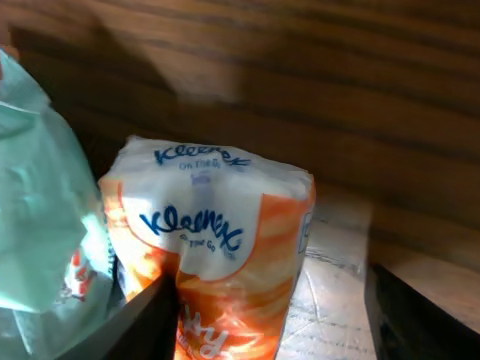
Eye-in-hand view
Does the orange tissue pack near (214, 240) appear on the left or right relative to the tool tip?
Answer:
left
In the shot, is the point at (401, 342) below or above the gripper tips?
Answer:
below
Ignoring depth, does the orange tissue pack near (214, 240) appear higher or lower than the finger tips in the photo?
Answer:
higher
